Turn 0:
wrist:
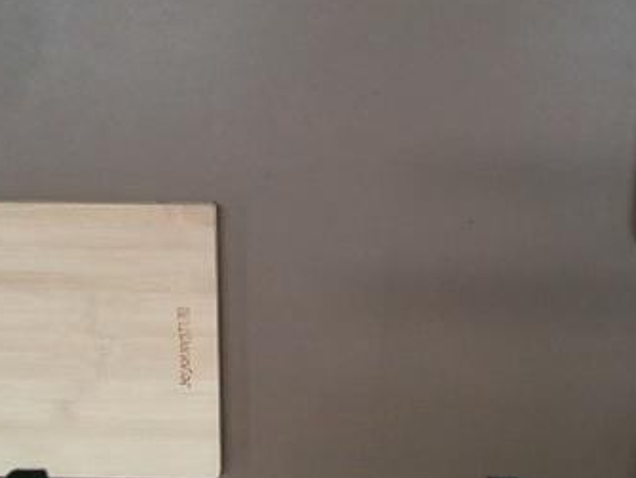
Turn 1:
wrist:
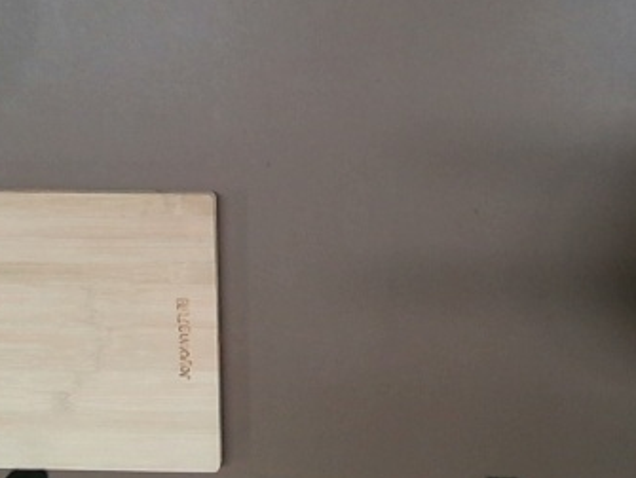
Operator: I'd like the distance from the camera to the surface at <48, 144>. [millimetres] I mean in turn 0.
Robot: 580 millimetres
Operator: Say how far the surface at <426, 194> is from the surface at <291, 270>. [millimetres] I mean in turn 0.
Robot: 125 millimetres
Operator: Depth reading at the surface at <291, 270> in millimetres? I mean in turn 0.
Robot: 603 millimetres
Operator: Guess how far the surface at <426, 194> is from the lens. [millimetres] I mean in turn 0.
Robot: 592 millimetres
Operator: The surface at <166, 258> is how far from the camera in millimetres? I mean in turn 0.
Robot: 586 millimetres
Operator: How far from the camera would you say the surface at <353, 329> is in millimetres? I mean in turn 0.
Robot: 614 millimetres
